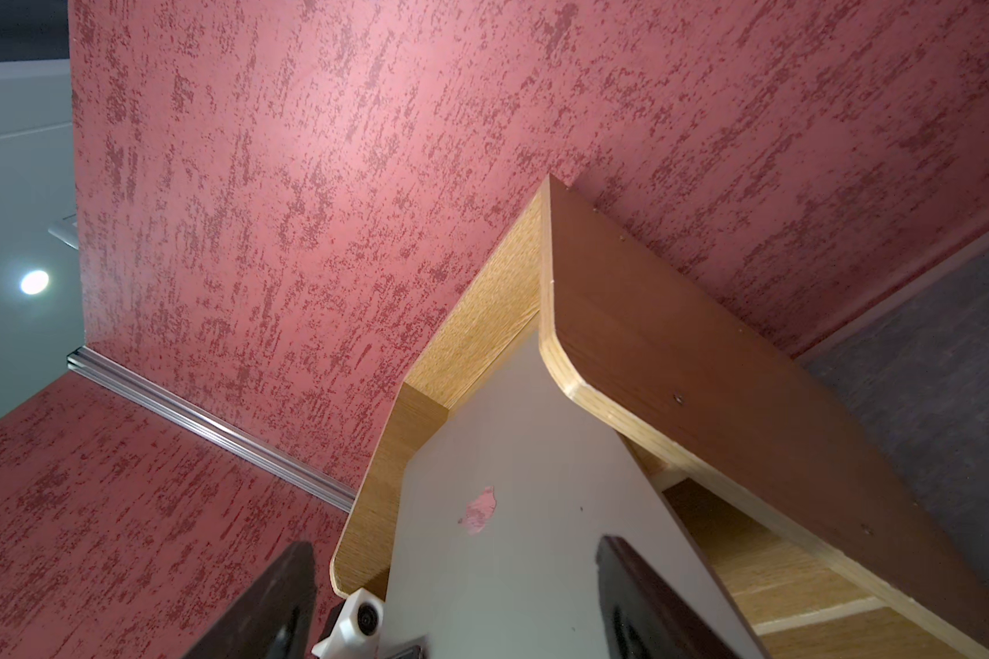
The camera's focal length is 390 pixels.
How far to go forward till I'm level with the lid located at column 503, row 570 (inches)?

3.1 in

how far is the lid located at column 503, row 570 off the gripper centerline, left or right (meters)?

right by 0.028 m

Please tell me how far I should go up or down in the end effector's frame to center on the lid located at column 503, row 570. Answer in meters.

down by 0.115 m

